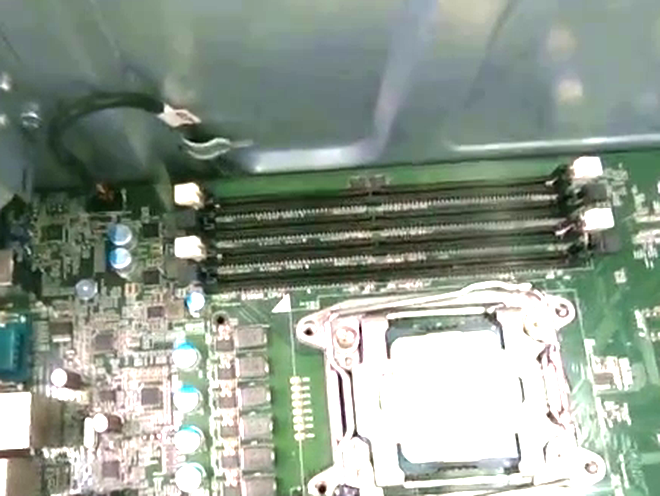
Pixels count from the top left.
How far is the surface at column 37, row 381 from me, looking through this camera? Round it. 21 centimeters
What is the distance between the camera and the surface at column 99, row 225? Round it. 23 centimeters
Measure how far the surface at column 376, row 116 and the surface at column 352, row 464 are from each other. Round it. 12 centimeters
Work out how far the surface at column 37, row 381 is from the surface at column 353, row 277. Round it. 12 centimeters
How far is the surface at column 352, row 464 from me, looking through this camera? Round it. 20 centimeters
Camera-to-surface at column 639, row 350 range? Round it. 23 centimeters
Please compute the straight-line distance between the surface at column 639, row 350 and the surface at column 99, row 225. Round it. 21 centimeters
